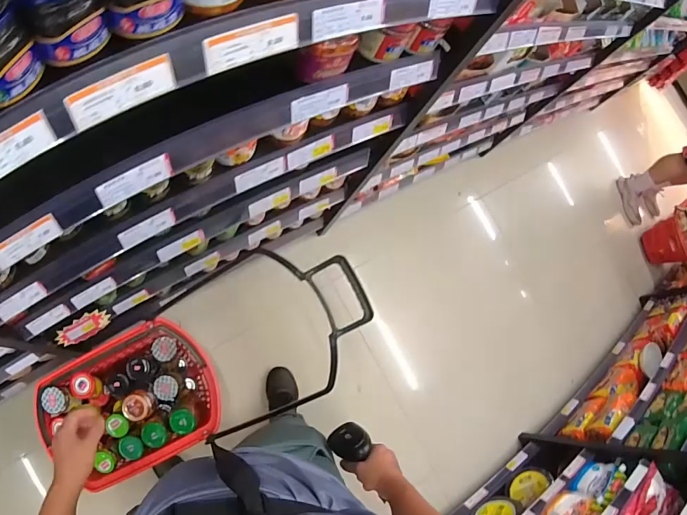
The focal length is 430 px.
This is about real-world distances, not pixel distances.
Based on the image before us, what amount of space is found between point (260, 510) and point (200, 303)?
1083mm

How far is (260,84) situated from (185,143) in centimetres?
11.5

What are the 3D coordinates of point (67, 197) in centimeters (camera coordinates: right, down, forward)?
(-30.8, -7.9, 41.6)

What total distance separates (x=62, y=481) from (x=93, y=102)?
0.45 meters

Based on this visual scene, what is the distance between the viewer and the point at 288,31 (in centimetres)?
37.9

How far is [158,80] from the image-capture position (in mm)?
332

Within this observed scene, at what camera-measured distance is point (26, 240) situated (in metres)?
0.41

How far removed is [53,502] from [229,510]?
0.824ft

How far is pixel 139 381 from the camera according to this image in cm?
99.6

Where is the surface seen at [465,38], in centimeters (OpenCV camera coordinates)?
(21.2, -36.2, 62.4)

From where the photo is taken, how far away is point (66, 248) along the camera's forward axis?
0.56 m

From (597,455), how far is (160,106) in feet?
4.87

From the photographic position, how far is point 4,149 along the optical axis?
267mm

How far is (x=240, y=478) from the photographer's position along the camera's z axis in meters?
0.36

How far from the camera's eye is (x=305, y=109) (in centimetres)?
56.6

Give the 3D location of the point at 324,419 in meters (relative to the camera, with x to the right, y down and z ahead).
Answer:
(-0.052, 0.529, 1.348)

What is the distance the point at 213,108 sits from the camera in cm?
46.5
